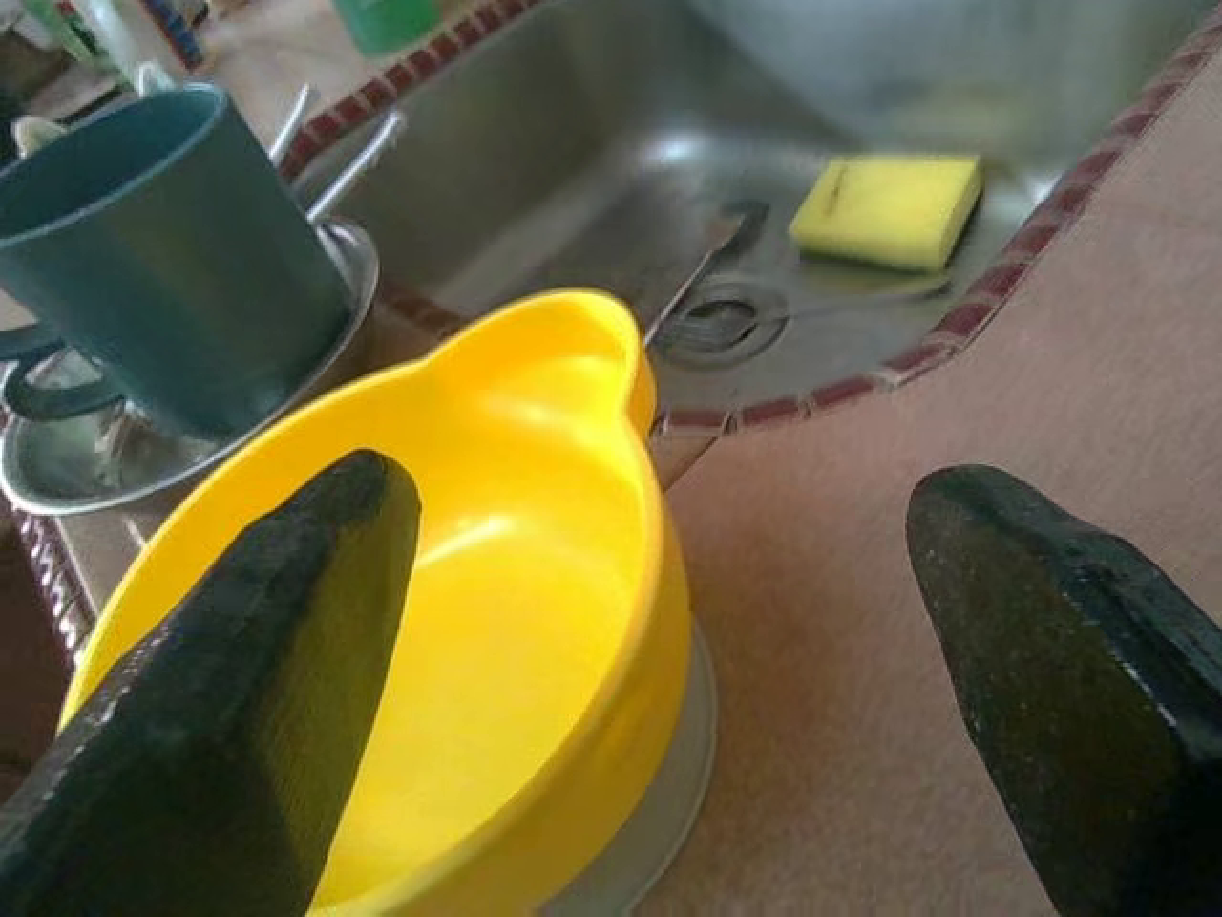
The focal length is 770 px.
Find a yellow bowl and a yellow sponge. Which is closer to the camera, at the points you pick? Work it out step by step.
Yellow bowl: pixel (506, 434), depth ≈ 17.6 cm
Yellow sponge: pixel (892, 211), depth ≈ 45.1 cm
Comparison: 17.6 < 45.1
Closer: yellow bowl
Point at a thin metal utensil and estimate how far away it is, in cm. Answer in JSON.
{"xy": [732, 230], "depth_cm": 52.9}
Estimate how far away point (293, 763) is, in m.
0.06
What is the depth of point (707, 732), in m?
0.16
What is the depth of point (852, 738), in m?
0.15
